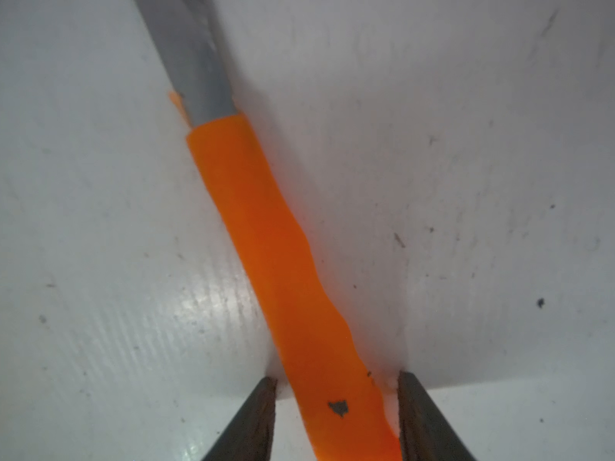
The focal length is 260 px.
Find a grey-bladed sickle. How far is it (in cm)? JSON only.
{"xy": [176, 20], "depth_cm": 5.6}
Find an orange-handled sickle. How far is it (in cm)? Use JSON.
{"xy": [337, 392], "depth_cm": 8.2}
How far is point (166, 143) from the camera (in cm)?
6.4
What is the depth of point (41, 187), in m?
0.07
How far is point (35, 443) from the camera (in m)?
0.09
